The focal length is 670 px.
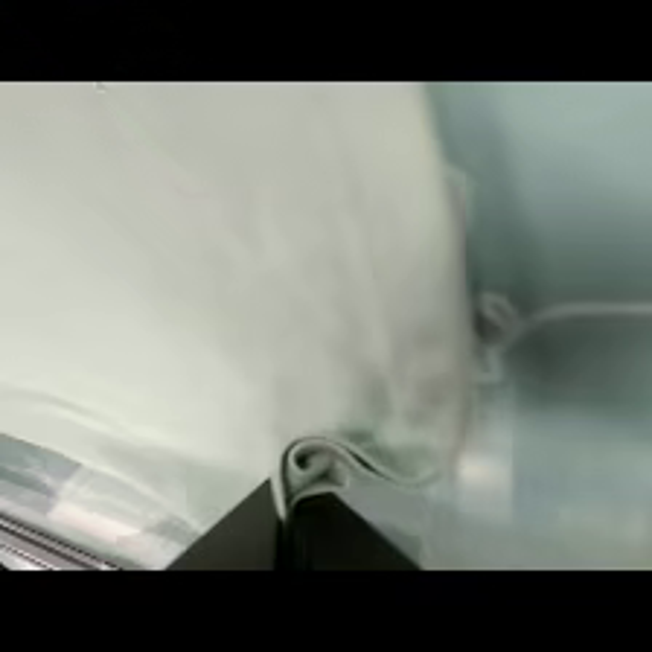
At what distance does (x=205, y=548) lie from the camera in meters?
0.140

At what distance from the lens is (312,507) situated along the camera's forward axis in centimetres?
16.6

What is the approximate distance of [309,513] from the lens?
0.535 feet

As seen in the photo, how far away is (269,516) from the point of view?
0.525 ft

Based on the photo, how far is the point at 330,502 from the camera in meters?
0.170

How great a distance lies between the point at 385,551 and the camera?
13.9 centimetres
